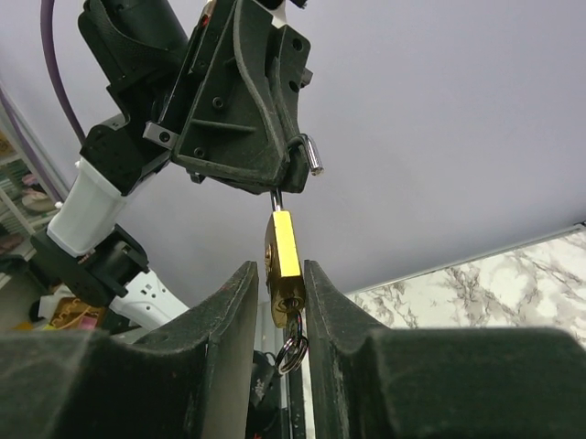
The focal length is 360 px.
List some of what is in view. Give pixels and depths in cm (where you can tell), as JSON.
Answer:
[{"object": "brass padlock", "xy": [282, 256], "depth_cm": 12.7}, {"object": "key ring", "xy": [291, 351]}, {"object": "shackle", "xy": [312, 154], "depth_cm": 14.6}]

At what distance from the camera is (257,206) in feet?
2.391

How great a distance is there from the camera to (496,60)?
0.626 m

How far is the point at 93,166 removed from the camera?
0.338 m

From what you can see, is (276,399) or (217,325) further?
(276,399)

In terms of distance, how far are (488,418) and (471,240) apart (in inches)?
34.03

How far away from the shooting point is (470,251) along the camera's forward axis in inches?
32.17

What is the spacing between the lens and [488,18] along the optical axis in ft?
1.948

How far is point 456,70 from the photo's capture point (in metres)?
0.630

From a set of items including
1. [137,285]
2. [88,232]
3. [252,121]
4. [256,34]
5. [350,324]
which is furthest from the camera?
[137,285]

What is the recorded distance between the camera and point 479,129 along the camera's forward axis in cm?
68.3

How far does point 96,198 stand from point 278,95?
0.280 m

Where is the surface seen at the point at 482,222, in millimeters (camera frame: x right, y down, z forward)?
(412, 3, 785)

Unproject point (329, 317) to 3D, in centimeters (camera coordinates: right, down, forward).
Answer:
(0.8, 2.3, 8.6)

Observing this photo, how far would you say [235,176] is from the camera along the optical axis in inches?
6.81

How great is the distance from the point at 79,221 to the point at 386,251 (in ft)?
1.973

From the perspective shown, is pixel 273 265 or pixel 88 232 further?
pixel 88 232

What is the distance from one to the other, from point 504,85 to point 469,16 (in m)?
0.143
